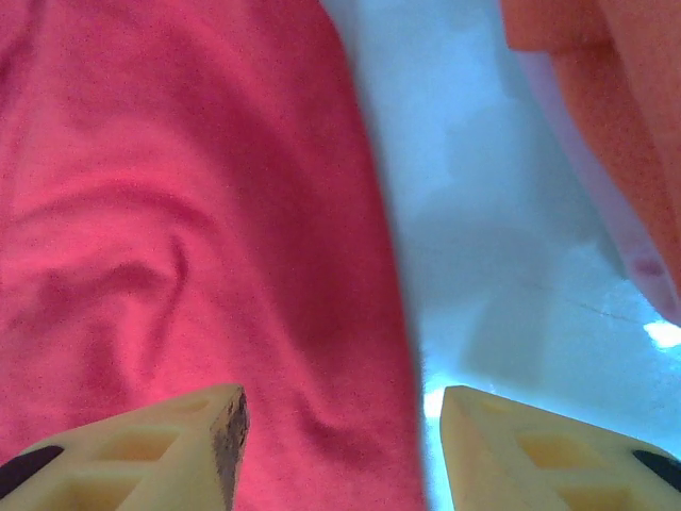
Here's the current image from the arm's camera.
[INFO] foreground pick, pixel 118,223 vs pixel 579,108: pixel 579,108
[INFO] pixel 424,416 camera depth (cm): 10.8
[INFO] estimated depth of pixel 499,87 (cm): 8.5
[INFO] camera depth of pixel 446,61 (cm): 8.7
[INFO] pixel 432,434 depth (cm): 10.8
